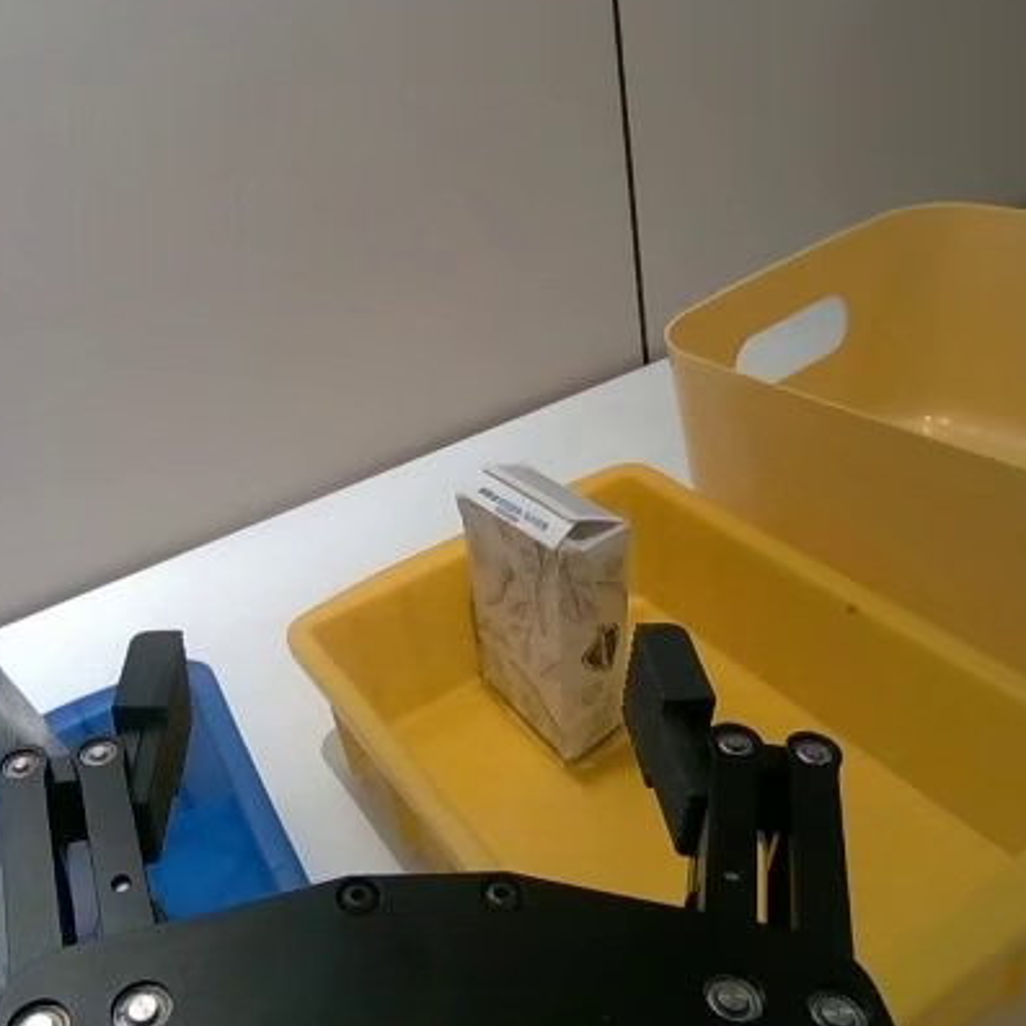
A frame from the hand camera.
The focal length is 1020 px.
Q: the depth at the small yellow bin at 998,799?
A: It's about 328 millimetres away.
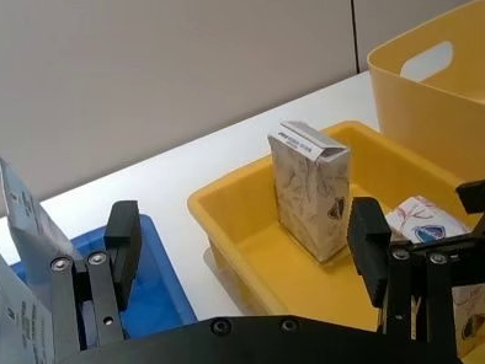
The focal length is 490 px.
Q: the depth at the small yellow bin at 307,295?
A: It's about 386 millimetres away.
